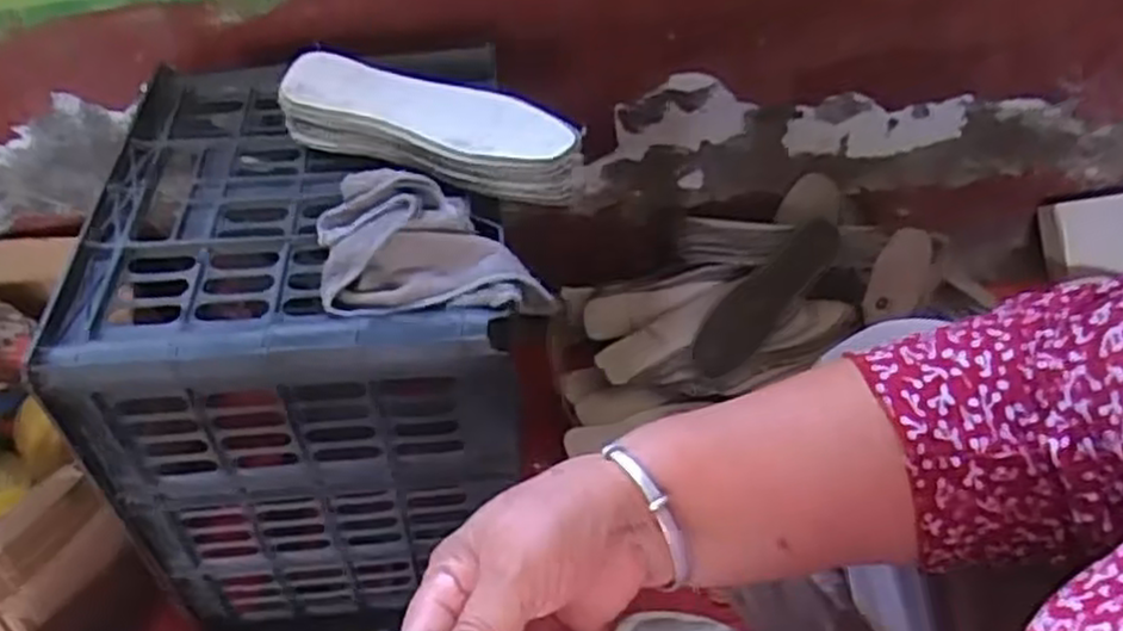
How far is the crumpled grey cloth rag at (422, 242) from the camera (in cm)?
51.7
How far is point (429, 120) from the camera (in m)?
0.579
